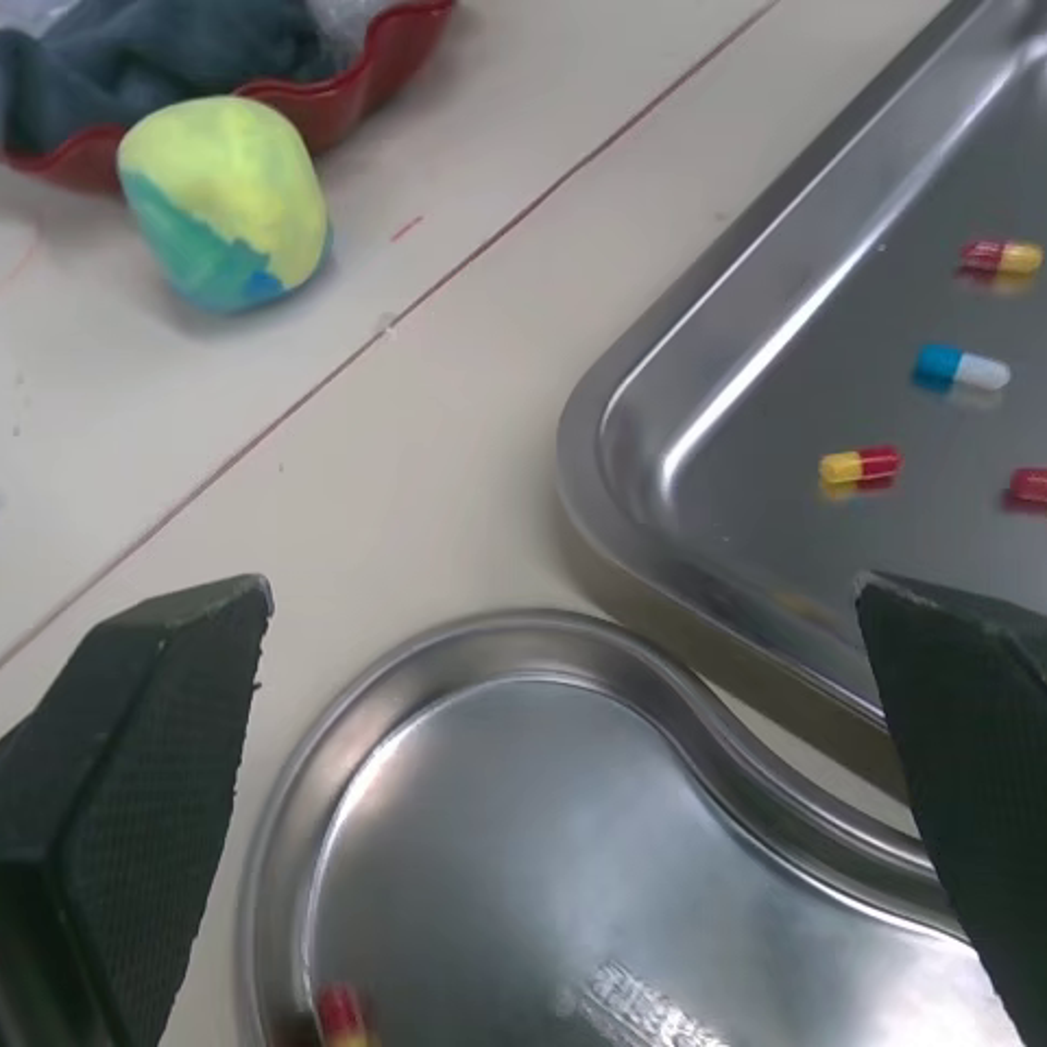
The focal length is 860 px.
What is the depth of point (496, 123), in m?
0.346
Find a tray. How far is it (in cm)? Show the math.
Position in the image: (526, 838)
Edge pixels: (260, 829), (891, 829)
Apparent span = 891 - 260 = 631 px
Actual span ~ 12.1 cm
Depth = focal length * actual span / apparent span = 860 * 12.1 / 631 = 16.5 cm
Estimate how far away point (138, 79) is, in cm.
31.0
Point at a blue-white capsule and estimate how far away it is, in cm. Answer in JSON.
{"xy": [949, 365], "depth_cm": 22.7}
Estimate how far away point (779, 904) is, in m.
0.165
